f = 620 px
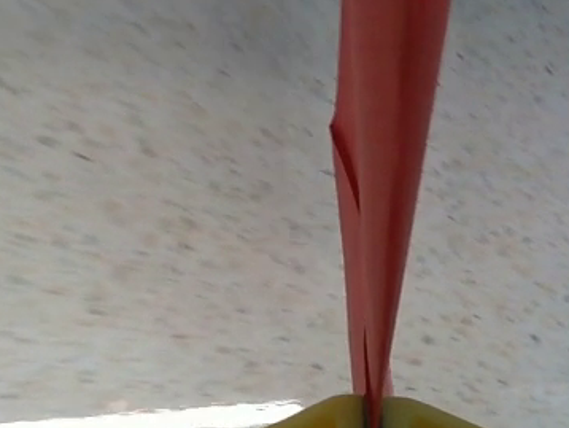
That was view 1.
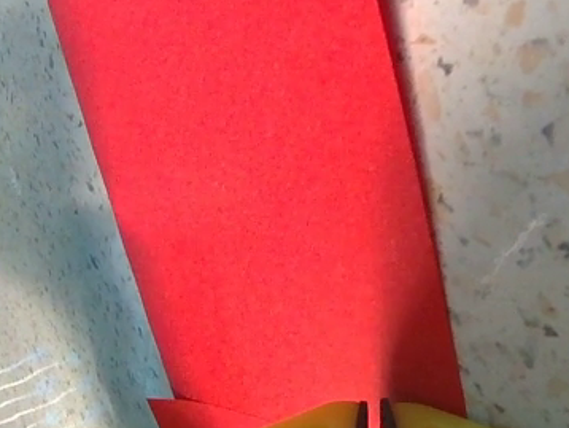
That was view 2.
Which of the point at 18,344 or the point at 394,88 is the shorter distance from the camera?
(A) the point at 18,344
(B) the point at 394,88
B
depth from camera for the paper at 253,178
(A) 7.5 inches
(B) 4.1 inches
B
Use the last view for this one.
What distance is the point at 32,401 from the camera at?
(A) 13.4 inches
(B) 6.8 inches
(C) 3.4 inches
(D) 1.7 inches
A
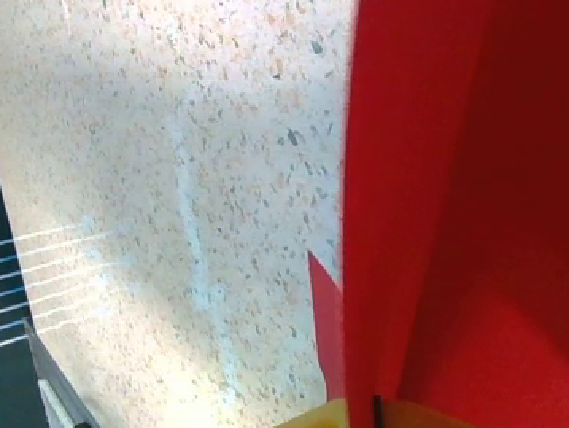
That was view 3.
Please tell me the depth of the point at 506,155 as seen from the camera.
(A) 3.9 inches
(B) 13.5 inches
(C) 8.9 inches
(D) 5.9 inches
A
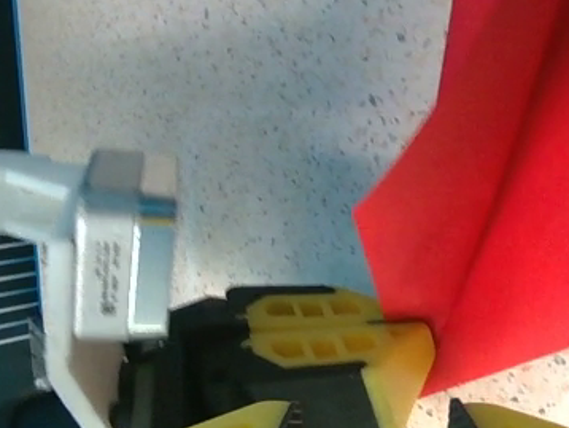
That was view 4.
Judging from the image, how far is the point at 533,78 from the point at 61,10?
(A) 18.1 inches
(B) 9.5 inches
A
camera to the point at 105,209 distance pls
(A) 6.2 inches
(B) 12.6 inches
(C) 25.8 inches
A
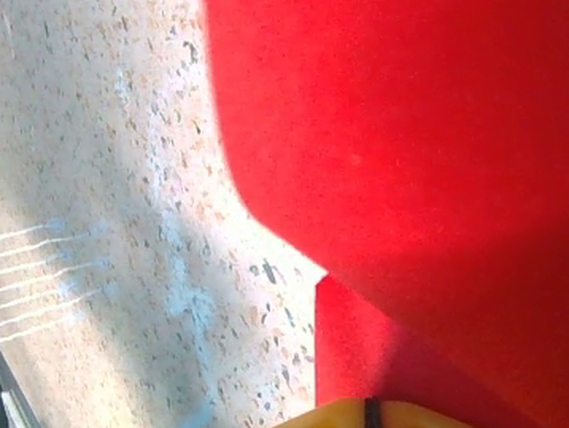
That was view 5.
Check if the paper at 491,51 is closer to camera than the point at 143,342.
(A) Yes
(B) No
A
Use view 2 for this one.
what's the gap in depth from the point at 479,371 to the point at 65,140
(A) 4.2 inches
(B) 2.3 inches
A
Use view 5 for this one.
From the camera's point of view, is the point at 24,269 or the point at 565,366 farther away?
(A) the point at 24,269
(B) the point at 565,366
A
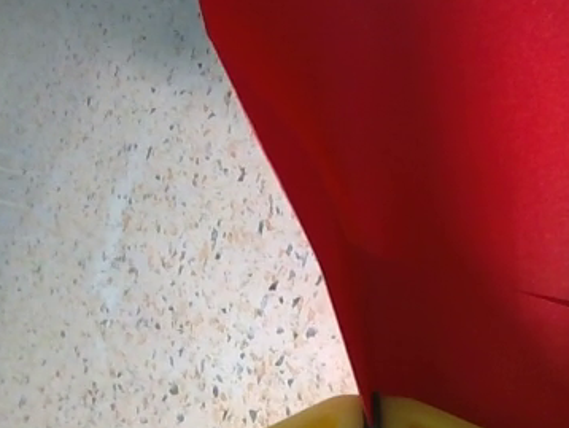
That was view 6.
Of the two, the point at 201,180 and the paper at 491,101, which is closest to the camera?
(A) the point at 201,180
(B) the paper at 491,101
B
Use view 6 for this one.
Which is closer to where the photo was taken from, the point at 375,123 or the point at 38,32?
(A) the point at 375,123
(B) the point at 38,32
A
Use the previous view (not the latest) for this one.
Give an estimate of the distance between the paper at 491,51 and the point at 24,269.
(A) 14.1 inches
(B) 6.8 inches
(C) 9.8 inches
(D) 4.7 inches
A
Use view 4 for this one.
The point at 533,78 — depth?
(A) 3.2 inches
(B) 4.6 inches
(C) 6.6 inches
C
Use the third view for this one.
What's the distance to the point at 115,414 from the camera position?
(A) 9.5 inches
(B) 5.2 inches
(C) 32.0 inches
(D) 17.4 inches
D
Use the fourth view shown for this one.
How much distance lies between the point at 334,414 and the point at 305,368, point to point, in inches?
0.7 inches
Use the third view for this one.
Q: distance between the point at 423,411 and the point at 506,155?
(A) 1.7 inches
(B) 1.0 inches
A
